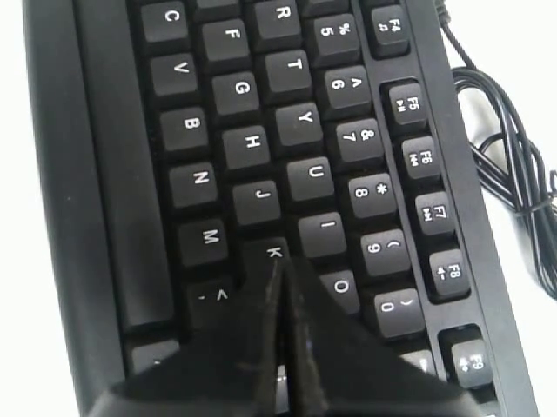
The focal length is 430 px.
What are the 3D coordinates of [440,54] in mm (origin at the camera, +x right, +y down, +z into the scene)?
(58, -49, 154)

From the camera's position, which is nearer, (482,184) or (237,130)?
(237,130)

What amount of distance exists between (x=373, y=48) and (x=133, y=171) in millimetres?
92

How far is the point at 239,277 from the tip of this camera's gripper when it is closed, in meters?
0.023

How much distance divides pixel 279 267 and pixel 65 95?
0.314 feet

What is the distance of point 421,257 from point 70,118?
0.126 meters

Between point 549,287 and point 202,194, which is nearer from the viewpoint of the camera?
point 202,194

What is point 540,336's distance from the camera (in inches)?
6.40

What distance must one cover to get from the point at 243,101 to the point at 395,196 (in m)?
0.061

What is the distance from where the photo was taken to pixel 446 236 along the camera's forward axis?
0.471 ft

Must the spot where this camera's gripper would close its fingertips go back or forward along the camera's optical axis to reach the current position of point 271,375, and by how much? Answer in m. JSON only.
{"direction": "back", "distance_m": 0.058}

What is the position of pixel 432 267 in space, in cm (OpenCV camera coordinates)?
(5.0, 2.5, 13.9)

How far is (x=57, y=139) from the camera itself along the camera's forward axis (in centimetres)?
14.4

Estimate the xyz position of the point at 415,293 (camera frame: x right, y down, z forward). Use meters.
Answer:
(0.044, 0.033, 0.139)

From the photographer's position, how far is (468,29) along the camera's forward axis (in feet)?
0.588

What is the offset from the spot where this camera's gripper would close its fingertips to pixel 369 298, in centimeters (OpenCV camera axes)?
(2.8, 0.1, 1.8)

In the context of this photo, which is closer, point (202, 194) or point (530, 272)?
point (202, 194)

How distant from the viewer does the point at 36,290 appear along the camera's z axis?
15.2 cm

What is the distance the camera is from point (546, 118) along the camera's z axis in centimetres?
17.7

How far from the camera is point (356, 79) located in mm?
147

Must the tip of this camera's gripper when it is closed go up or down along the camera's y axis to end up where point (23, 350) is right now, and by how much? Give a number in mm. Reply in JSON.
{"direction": "down", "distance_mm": 22}

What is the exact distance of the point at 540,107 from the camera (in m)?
0.177

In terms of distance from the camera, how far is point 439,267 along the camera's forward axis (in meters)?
0.140

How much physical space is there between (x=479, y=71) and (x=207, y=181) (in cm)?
11.2

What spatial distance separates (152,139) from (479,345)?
4.93 inches
